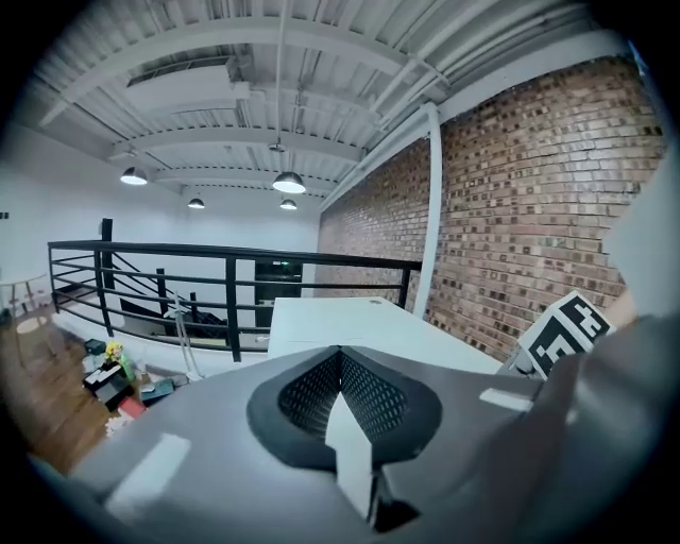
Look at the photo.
Can the camera see the railing right now? Answer: Yep.
